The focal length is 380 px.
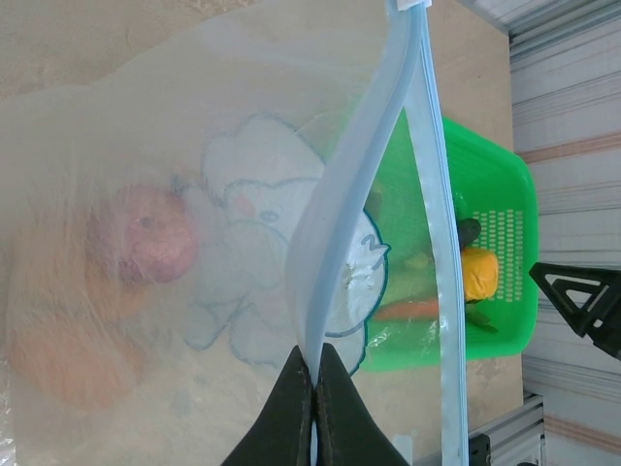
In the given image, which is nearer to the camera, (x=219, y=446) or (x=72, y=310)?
(x=72, y=310)

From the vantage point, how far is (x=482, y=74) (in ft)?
2.190

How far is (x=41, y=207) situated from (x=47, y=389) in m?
0.133

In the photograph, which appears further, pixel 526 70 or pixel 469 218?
pixel 526 70

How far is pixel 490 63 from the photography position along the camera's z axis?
0.687m

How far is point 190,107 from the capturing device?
0.344m

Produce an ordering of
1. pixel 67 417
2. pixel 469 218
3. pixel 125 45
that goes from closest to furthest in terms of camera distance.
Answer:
pixel 67 417, pixel 125 45, pixel 469 218

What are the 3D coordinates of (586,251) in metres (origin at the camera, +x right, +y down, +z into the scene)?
(0.511, 0.039, 0.683)

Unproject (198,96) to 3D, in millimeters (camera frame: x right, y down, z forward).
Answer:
(-100, -124, 349)

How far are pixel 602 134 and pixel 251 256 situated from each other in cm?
68.7

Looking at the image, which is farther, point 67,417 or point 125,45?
point 125,45

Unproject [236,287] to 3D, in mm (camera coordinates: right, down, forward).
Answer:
(-65, 53, 353)

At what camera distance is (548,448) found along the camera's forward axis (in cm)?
72.1

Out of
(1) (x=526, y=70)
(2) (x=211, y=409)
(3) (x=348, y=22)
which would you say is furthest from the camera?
(1) (x=526, y=70)

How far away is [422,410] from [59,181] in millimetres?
506

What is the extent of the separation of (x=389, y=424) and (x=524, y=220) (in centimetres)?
34.1

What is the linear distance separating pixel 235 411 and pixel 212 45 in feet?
1.142

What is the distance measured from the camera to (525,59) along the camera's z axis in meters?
0.774

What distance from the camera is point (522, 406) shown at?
689mm

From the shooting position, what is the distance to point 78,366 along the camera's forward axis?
0.933ft

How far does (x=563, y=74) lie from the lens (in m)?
0.721

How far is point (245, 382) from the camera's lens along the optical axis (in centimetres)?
35.7

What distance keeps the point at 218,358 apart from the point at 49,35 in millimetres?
295
